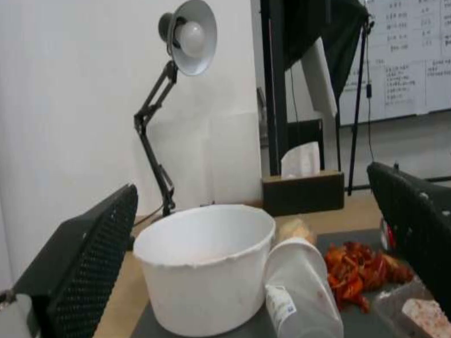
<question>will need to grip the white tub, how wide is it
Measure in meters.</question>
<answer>0.18 metres or so.</answer>
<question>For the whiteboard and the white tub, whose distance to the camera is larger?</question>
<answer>My answer is the whiteboard.</answer>
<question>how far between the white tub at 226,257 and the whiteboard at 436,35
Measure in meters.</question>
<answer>That's roughly 2.96 metres.</answer>
